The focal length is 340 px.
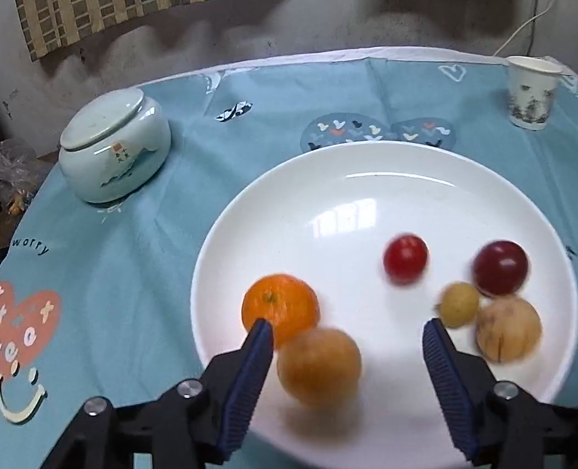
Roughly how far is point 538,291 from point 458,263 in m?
0.063

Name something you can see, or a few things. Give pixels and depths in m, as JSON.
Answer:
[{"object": "stained grey wall", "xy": [456, 17], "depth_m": 0.767}]

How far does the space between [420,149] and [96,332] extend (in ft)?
1.004

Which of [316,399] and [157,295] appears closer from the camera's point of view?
[316,399]

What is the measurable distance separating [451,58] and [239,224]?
44.4cm

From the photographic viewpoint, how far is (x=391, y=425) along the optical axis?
0.515 feet

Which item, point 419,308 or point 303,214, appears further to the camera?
point 303,214

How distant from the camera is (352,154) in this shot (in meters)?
0.277

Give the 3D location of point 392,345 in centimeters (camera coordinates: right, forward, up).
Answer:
(6.2, 19.2, -6.9)

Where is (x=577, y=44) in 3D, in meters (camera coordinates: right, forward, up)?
(0.967, 0.708, 0.692)

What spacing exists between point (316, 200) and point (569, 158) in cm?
29.6

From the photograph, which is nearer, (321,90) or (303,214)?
(303,214)

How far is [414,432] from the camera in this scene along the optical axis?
0.494ft

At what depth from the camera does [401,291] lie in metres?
0.214

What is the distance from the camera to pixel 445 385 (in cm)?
8.6

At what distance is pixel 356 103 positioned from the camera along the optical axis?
0.381m

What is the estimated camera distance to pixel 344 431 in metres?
0.157

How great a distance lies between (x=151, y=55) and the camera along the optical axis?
891mm
